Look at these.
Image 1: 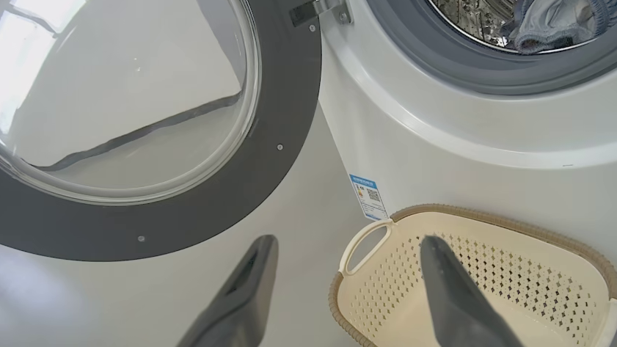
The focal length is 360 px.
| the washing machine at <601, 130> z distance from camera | 301 mm. |
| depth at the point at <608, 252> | 349 mm. |
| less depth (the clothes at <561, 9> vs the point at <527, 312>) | The clothes at <561, 9>. |
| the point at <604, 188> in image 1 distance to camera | 314 mm. |
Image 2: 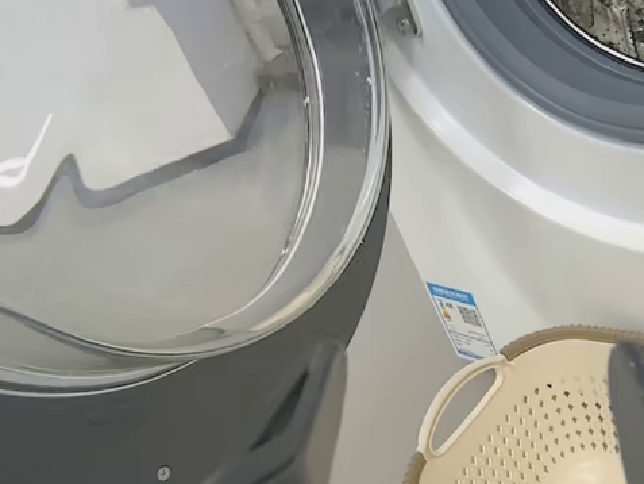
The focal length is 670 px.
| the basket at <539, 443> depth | 541 mm. |
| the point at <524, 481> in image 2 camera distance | 537 mm. |
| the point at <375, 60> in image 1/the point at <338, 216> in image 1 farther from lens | The point at <338, 216> in image 1. |
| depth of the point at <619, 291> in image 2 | 473 mm. |
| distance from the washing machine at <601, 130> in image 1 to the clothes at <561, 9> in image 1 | 145 mm. |
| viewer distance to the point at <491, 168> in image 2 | 503 mm. |
